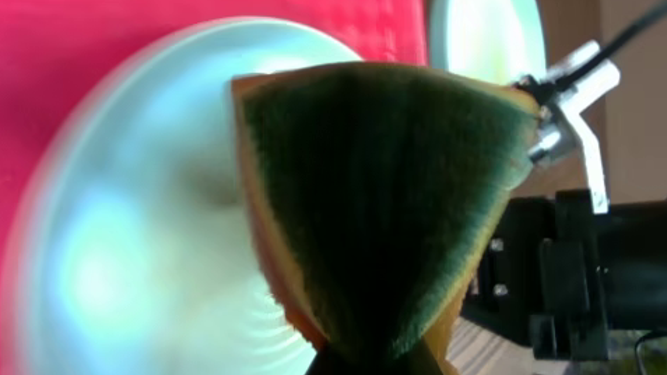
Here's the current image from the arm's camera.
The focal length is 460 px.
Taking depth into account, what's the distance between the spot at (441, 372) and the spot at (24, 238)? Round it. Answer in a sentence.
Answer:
The actual distance between the spot at (441, 372) and the spot at (24, 238) is close to 5 in.
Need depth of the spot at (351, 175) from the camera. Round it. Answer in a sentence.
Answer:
The range from the camera to the spot at (351, 175) is 3 in.
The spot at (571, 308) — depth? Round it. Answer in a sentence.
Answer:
Relative to the camera, the spot at (571, 308) sits at a depth of 6 in.
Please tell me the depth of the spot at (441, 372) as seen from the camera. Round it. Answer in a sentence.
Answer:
Relative to the camera, the spot at (441, 372) sits at a depth of 3 in.
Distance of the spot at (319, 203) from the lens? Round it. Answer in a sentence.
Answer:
Along the camera's viewing axis, the spot at (319, 203) is 3 in out.
